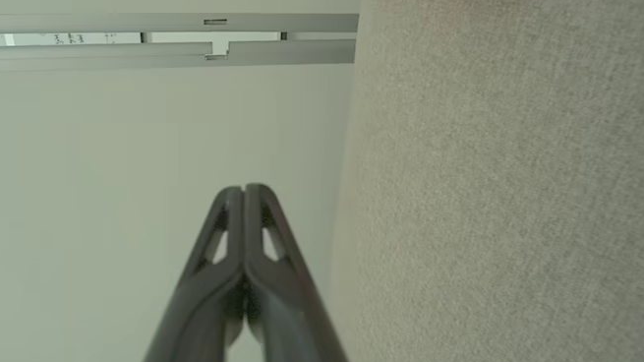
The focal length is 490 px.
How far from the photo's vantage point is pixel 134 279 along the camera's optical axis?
2.795ft

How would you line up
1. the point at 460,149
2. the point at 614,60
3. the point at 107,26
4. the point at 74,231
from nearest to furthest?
the point at 614,60
the point at 460,149
the point at 107,26
the point at 74,231

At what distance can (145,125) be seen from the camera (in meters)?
0.73

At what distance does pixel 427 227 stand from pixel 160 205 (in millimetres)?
602

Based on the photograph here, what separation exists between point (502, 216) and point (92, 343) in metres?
0.90

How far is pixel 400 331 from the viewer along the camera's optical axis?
0.34 m

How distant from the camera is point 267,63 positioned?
0.74 metres

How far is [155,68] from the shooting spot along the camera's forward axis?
2.269ft

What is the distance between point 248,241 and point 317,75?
70.4 cm

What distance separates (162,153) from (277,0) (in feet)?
0.98

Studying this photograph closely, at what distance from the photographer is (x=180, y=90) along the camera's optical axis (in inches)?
28.31

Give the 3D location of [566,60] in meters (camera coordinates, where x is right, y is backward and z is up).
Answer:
(0.087, -0.190, 0.044)

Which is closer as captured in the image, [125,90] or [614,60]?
[614,60]

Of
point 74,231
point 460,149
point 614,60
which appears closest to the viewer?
point 614,60

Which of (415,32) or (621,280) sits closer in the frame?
(621,280)

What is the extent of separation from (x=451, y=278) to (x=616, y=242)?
103mm

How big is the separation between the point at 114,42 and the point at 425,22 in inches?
20.69

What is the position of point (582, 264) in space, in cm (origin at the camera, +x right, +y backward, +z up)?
(9.0, -19.0, -2.9)

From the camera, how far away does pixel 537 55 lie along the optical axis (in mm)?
204

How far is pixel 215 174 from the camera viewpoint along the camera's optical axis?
0.80 meters

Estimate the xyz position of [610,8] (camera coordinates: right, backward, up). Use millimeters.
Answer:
(92, -172, 56)

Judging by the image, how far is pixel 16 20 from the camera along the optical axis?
1.987ft
